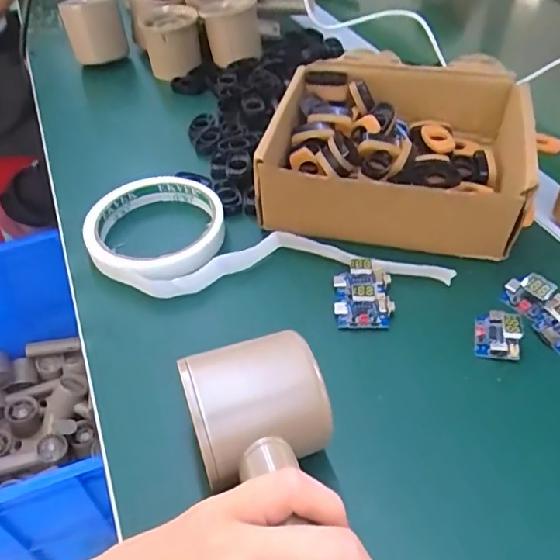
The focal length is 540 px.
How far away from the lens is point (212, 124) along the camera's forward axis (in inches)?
17.58

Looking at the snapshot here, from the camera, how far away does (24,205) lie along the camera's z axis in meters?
1.001

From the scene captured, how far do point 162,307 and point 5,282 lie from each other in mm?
754

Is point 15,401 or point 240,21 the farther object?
point 15,401

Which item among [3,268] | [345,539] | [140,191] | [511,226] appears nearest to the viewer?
[345,539]

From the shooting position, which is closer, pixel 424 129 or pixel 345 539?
pixel 345 539

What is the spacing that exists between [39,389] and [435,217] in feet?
3.077

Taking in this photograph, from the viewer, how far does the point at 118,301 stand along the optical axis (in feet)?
1.096

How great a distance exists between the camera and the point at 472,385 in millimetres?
277

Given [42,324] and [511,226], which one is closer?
[511,226]

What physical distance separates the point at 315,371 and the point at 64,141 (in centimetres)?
41.0

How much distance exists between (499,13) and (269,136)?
116.5cm

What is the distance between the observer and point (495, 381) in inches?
10.95

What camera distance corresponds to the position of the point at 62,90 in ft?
1.658

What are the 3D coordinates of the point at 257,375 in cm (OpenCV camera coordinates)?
(-1.0, 4.1, 23.2)

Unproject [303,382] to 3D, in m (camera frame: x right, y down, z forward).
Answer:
(0.010, 0.045, 0.234)

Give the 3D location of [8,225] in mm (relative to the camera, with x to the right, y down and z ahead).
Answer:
(-527, -106, 1038)

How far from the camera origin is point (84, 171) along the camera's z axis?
0.560m

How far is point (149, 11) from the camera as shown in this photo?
20.90 inches

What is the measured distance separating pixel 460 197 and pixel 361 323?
0.091 metres

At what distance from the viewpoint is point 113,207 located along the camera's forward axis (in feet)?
1.229

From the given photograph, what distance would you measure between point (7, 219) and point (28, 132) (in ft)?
0.857

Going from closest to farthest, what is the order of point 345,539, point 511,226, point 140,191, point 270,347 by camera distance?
1. point 345,539
2. point 270,347
3. point 511,226
4. point 140,191
